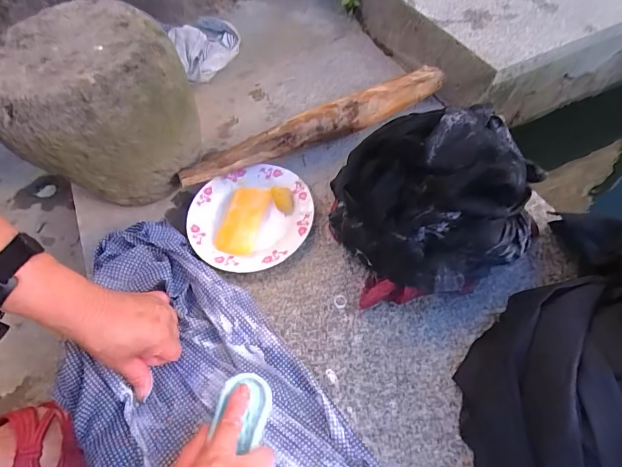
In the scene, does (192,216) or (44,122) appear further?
(192,216)

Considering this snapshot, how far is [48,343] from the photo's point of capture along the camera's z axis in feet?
1.874

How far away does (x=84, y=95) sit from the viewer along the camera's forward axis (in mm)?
387

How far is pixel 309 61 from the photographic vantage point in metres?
0.744

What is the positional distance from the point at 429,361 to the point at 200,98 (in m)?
0.554

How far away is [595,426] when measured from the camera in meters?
0.292

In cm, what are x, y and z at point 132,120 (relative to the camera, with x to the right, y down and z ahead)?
(-20.4, -12.8, 42.1)

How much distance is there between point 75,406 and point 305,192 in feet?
1.222

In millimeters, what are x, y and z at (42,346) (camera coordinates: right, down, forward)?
(-415, 174, 568)

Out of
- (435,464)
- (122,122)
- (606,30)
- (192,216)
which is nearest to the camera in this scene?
(435,464)

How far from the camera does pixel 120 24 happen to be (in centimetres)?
45.2

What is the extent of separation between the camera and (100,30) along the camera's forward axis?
0.443m

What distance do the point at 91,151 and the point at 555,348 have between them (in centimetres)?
50.6

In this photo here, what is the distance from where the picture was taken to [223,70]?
689 millimetres

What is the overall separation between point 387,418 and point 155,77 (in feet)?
1.455

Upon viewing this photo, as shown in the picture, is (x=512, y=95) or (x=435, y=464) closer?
(x=435, y=464)

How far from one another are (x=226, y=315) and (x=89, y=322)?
0.449 feet

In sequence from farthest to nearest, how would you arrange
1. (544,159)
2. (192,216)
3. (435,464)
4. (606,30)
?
(544,159)
(606,30)
(192,216)
(435,464)

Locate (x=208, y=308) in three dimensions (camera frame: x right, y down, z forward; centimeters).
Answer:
(-11.9, 8.7, 43.2)

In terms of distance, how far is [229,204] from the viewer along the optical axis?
51.4 centimetres

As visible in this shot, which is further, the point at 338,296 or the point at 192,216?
the point at 192,216

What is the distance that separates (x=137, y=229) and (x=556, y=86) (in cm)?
72.8

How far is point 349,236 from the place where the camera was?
468 mm
